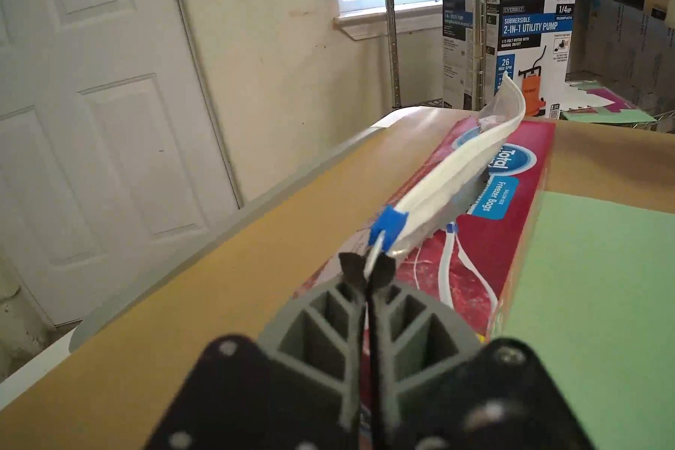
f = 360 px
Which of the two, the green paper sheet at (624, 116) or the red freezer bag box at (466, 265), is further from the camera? the green paper sheet
